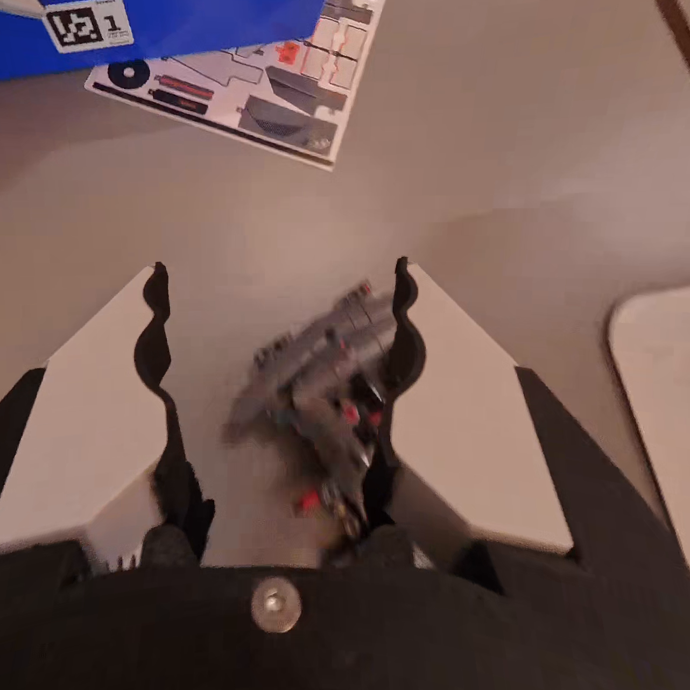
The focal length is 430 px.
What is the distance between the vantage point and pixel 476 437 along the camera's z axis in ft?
0.26

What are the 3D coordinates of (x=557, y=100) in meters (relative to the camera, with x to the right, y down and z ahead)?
(0.138, -0.164, 0.296)

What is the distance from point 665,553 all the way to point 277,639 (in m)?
0.05

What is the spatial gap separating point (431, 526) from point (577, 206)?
0.27m

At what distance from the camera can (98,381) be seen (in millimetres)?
79

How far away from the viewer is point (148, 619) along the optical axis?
1.90 inches

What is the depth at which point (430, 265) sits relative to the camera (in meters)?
0.25

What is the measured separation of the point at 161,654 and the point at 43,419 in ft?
0.15

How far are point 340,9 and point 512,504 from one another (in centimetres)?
31.3

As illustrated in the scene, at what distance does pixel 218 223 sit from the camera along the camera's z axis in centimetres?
22.5

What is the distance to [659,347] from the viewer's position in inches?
10.92

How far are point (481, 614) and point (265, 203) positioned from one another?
21.9 centimetres

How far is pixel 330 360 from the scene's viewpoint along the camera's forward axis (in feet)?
0.63

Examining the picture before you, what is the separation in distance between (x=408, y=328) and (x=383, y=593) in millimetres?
62

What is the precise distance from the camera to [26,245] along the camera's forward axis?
196 mm

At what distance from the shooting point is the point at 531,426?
0.08 meters

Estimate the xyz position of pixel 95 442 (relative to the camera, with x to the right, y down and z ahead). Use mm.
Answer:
(-42, 16, 69)

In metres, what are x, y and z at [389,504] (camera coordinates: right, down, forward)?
(0.007, 0.027, 0.081)
